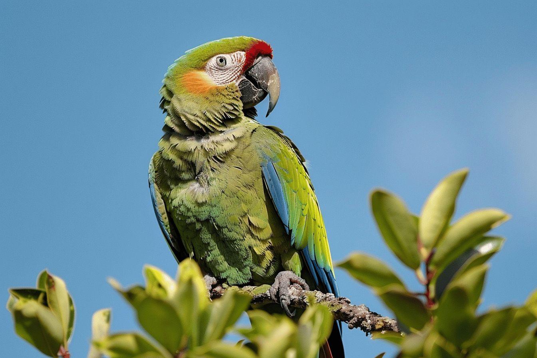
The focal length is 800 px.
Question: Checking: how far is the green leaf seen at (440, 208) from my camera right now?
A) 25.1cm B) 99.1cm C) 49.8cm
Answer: B

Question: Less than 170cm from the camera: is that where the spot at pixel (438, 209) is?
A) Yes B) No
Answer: A

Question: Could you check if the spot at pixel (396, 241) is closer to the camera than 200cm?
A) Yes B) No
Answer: A

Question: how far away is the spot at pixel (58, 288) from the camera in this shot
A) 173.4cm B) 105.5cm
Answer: B

